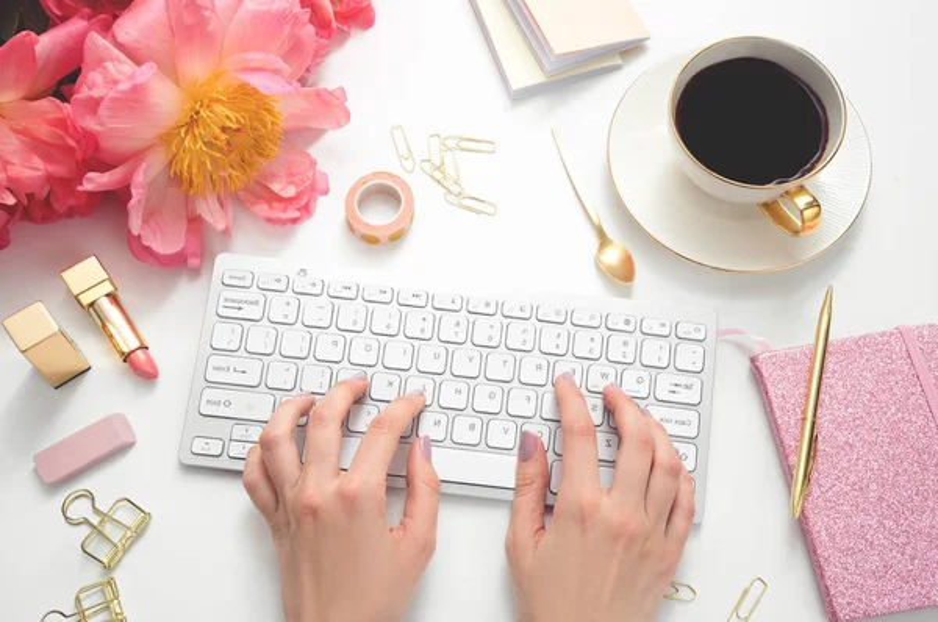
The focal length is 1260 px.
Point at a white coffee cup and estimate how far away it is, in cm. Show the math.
Location: (785, 188)
Opposite edges: (748, 36), (788, 233)
Size in pixels = √((788 - 748)² + (233 - 36)²) = 201 px
Actual size ≈ 10.8 cm
Depth = focal length × actual size / size in pixels = 1260 × 10.8 / 201 = 67.7 cm
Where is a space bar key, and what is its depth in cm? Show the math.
Location: (449, 464)
Opposite edges: (341, 452), (513, 472)
Size in pixels = √((513 - 341)² + (472 - 452)²) = 173 px
Actual size ≈ 9.3 cm
Depth = focal length × actual size / size in pixels = 1260 × 9.3 / 173 = 67.7 cm
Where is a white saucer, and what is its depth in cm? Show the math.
Location: (708, 214)
Opposite edges: (608, 152), (846, 230)
Size in pixels = √((846 - 608)² + (230 - 152)²) = 250 px
Actual size ≈ 14.3 cm
Depth = focal length × actual size / size in pixels = 1260 × 14.3 / 250 = 72.1 cm
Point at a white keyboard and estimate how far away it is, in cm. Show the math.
Location: (447, 363)
Opposite edges: (199, 353), (710, 386)
Size in pixels = √((710 - 199)² + (386 - 353)²) = 512 px
Actual size ≈ 28.1 cm
Depth = focal length × actual size / size in pixels = 1260 × 28.1 / 512 = 69.2 cm
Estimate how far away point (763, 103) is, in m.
0.683
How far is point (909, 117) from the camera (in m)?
0.742
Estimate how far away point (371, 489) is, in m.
0.647
